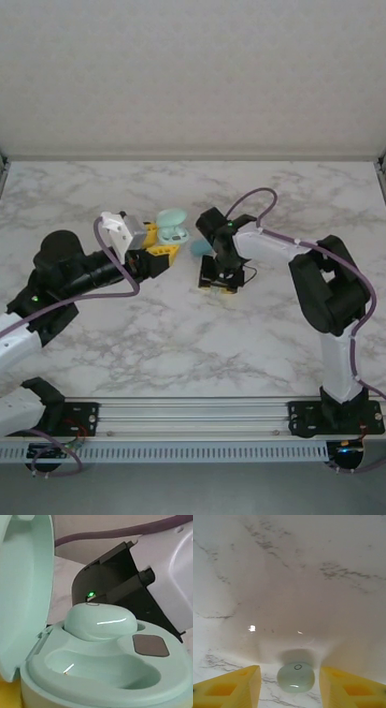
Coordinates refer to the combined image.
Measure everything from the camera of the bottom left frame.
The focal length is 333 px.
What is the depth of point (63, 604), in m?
0.694
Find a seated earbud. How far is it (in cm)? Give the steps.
Pixel: (101, 622)
Edges: (66, 619), (137, 626)
Size in the image = sqrt((137 - 66)^2 + (626 - 619)^2) = 71 px
Physical size: about 2.1 cm
Depth = focal length * physical size / size in the image = 333 * 2.1 / 71 = 9.8 cm
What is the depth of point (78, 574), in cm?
26.1
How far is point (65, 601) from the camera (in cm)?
70.4
